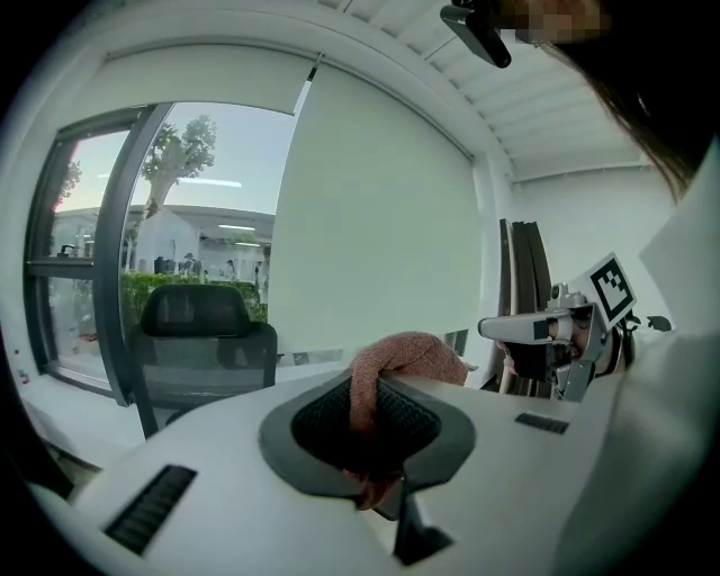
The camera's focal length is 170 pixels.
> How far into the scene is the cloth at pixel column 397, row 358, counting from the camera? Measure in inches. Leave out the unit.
4.2
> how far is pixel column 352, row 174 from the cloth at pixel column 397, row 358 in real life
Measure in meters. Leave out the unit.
0.928
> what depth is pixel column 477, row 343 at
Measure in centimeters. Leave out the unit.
146.9
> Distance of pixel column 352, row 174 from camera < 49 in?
Yep.
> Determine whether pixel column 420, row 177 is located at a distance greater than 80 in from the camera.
Nope.
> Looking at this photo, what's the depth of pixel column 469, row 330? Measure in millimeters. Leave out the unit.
1534
